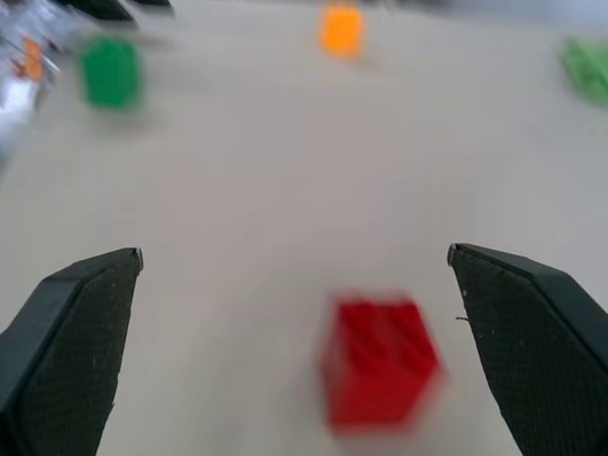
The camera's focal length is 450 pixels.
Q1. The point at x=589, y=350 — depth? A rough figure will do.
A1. approximately 6 cm

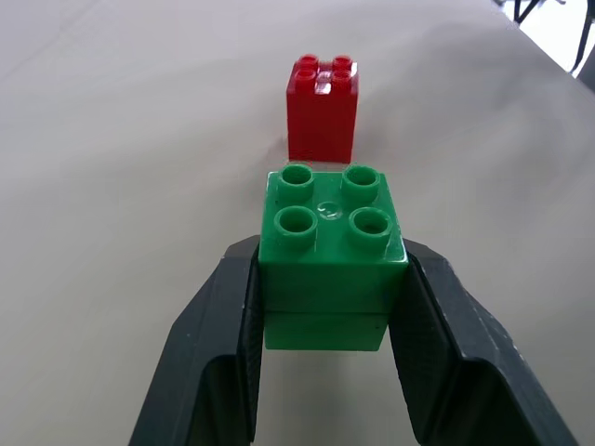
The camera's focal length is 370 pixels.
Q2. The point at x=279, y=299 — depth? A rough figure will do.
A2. approximately 8 cm

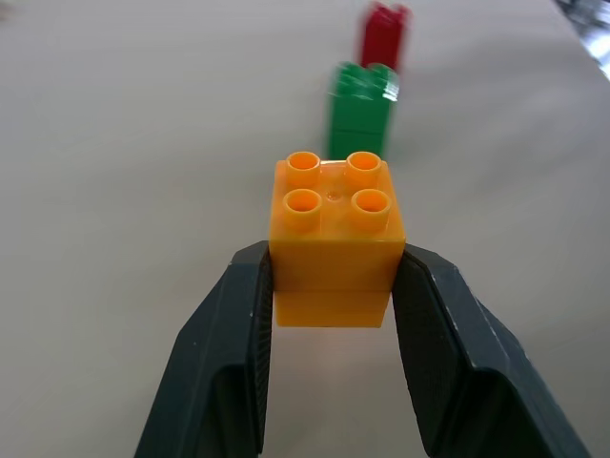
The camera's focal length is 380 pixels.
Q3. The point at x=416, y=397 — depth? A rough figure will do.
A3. approximately 7 cm

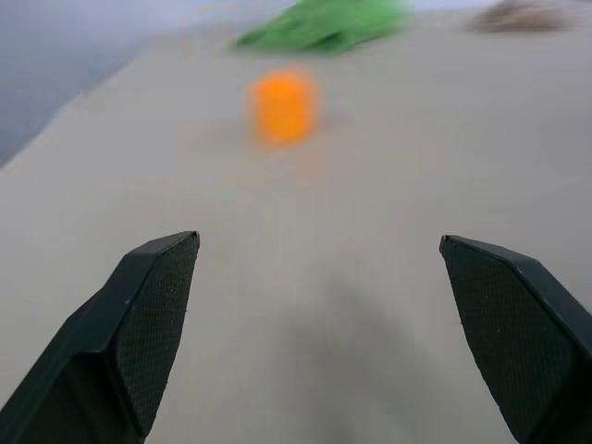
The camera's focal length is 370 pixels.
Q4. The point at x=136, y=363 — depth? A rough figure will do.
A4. approximately 6 cm

